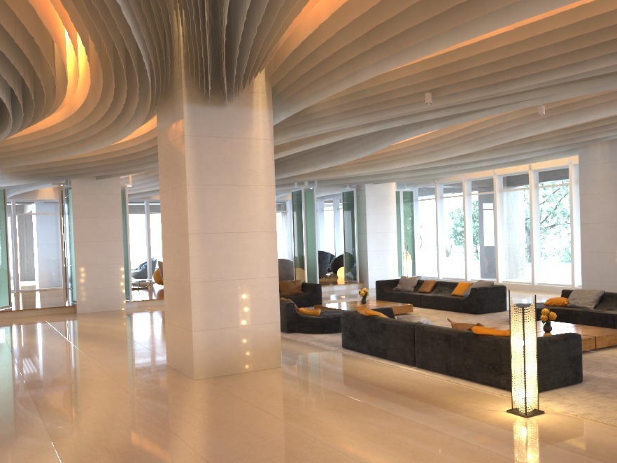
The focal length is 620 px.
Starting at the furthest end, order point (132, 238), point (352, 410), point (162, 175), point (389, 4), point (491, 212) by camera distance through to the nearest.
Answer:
1. point (132, 238)
2. point (491, 212)
3. point (162, 175)
4. point (352, 410)
5. point (389, 4)

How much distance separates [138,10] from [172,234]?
153 inches

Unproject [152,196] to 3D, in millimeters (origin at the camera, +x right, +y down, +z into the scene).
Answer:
(-6124, -1349, 24556)

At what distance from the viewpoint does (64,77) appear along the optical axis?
900cm

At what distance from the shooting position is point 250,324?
327 inches

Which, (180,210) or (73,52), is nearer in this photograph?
(180,210)

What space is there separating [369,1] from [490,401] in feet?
13.6

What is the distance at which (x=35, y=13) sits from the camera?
6390 millimetres

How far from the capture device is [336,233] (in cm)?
2735

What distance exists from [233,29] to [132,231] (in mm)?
18890

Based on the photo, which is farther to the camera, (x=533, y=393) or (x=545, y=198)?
(x=545, y=198)

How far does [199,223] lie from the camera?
8020mm

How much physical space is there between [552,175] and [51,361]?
45.1ft

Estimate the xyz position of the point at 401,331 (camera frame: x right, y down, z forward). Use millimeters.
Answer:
(1261, 1356, 8304)

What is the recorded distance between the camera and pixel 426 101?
8264 millimetres

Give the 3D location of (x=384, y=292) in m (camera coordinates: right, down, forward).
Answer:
(1.96, 1.59, 15.96)

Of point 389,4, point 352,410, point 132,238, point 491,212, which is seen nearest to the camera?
point 389,4

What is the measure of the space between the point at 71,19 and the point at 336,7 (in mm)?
2531

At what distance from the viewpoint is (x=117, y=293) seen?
16841 millimetres

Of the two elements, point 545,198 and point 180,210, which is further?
point 545,198

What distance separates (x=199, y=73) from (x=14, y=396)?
14.8 ft

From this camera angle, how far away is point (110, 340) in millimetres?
11482

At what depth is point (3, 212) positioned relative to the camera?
1654 cm
